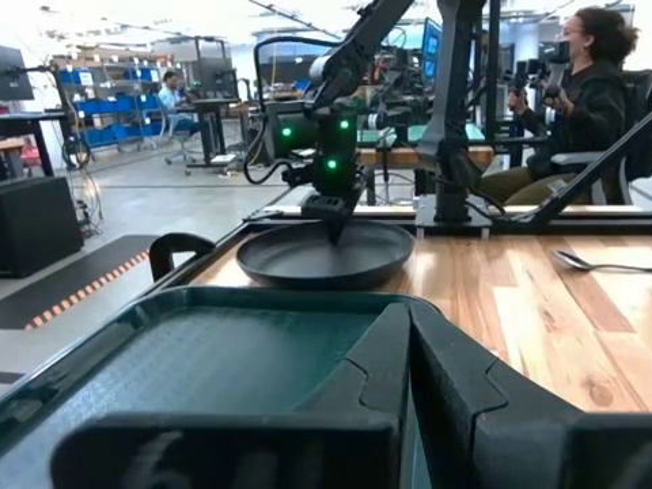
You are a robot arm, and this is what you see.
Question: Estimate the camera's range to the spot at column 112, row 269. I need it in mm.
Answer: about 3273 millimeters

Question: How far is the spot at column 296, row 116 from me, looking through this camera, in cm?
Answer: about 61.1 centimeters

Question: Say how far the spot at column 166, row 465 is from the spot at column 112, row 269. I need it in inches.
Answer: about 140.4 inches

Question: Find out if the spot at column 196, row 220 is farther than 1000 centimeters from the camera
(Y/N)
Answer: N

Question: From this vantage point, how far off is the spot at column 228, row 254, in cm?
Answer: about 72.8 centimeters

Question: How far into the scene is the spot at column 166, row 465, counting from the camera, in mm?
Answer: about 37 millimeters

